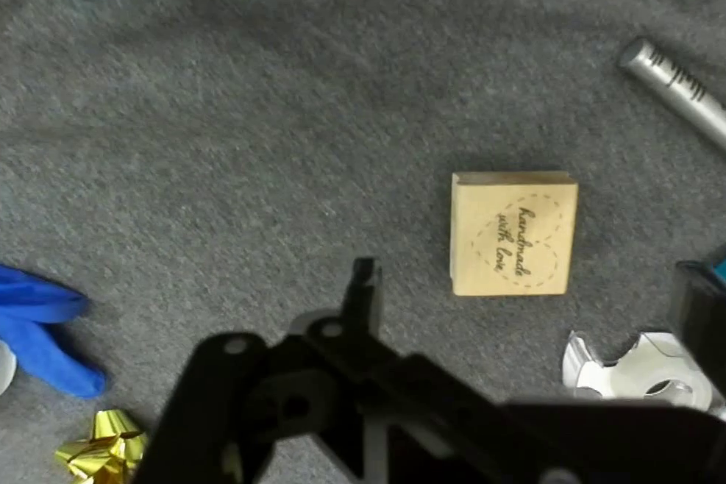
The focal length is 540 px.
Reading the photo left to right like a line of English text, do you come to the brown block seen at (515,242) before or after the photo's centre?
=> After
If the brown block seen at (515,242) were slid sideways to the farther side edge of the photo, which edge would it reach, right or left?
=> Left
